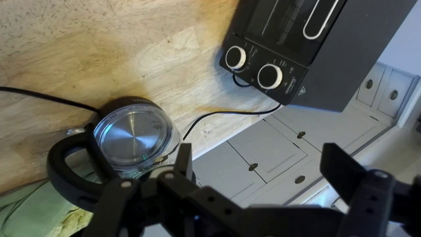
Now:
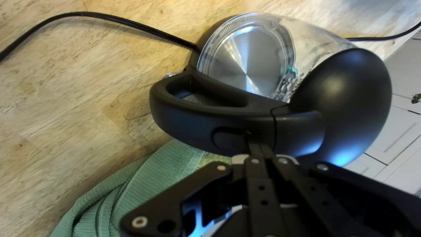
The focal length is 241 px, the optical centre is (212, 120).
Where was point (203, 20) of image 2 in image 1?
[108, 94]
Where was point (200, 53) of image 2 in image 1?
[97, 124]
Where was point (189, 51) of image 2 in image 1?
[93, 112]
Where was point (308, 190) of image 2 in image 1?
on the gripper
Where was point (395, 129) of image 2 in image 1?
[281, 155]
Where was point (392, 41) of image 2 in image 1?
[258, 115]
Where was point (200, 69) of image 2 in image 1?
[95, 133]
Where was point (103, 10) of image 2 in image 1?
[24, 82]
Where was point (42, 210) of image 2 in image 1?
out of view
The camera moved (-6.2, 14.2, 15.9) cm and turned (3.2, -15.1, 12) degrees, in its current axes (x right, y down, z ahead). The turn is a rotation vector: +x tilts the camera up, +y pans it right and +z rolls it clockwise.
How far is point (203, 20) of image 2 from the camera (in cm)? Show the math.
Match in image 1: (108, 94)
Lens distortion: small
Corrected for the turn = (108, 94) rotated by (-3.2, 15.1, -12) degrees = (175, 123)
Disparity in y = 123 - 20 = 103 px
Pixels from centre = 123 - 120 = 3 px
Depth = (focal length * move down - pixels from centre * move ahead) / disparity = (241 * 14.2 - 3 * 15.9) / 103 = (3422.2 - 47.7) / 103 = 3374.5 / 103 = 32.8 cm
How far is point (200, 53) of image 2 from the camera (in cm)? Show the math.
Match in image 1: (97, 124)
Lens distortion: small
Corrected for the turn = (97, 124) rotated by (-3.2, 15.1, -12) degrees = (171, 152)
Disparity in y = 152 - 53 = 99 px
Pixels from centre = 152 - 120 = 32 px
Depth = (focal length * move down - pixels from centre * move ahead) / disparity = (241 * 14.2 - 32 * 15.9) / 99 = (3422.2 - 508.8) / 99 = 2913.4 / 99 = 29.4 cm
